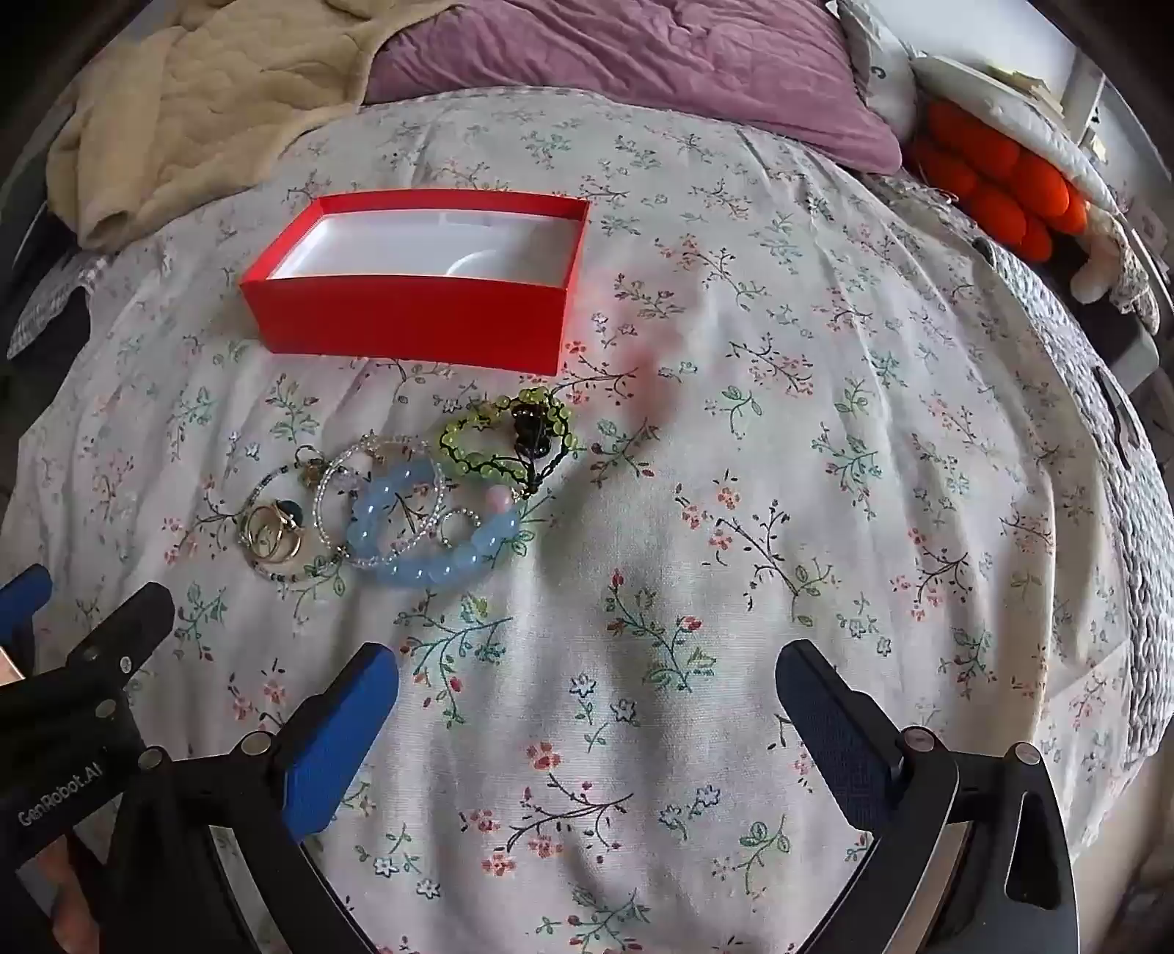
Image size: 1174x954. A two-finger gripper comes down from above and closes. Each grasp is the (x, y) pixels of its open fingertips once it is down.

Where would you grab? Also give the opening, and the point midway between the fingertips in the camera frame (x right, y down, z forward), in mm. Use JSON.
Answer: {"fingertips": [[265, 538], [305, 496]], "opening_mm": 27, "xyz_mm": [-135, 0, 168]}

